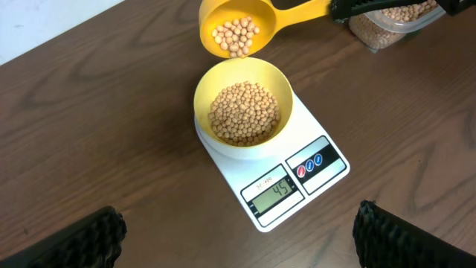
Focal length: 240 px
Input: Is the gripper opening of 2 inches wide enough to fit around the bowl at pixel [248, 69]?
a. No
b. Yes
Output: a.
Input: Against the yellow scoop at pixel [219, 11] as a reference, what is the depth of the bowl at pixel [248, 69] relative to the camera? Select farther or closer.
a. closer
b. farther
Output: b.
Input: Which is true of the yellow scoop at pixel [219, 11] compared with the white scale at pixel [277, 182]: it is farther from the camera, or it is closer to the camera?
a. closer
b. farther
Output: a.
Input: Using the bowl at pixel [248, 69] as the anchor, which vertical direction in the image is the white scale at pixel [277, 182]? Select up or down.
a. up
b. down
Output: b.
